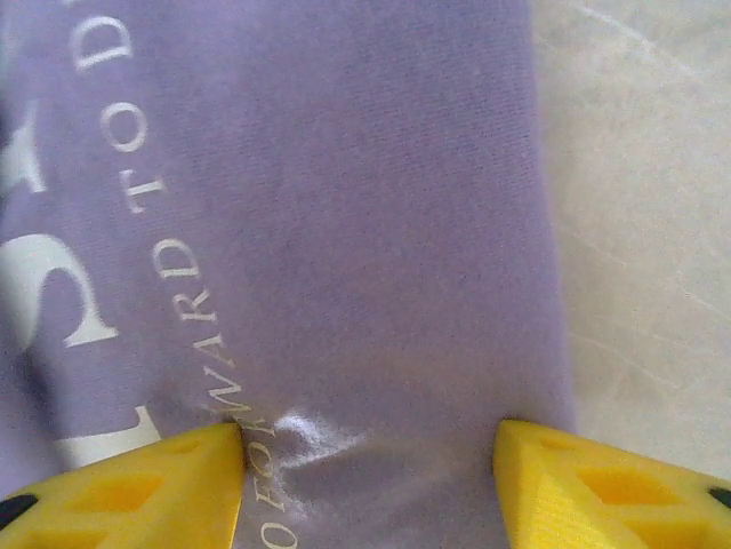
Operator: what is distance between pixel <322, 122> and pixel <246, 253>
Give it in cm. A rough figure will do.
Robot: 3 centimetres
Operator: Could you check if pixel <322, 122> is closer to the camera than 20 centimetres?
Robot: yes
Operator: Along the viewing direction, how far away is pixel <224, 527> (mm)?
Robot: 82 millimetres
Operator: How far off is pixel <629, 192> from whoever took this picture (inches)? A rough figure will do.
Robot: 3 inches
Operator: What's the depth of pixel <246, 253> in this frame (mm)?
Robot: 91 millimetres
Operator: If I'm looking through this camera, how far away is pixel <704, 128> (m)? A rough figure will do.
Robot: 0.08 metres
